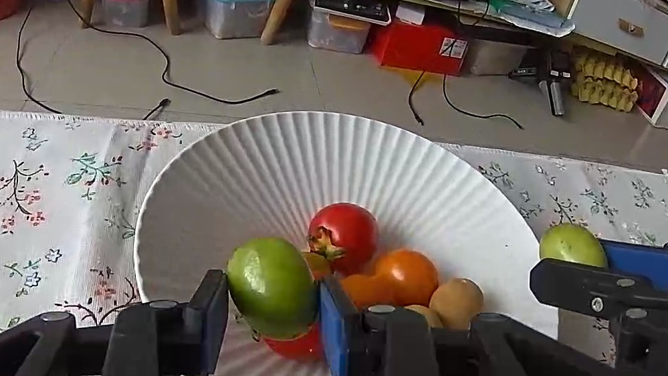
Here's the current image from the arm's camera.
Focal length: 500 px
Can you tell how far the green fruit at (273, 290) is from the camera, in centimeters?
Approximately 13.9 centimeters.

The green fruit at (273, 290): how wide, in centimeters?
Best guess: 2.4 centimeters.

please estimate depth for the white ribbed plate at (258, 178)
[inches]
Roughly 10.6 inches.

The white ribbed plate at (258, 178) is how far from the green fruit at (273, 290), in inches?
~5.3 inches

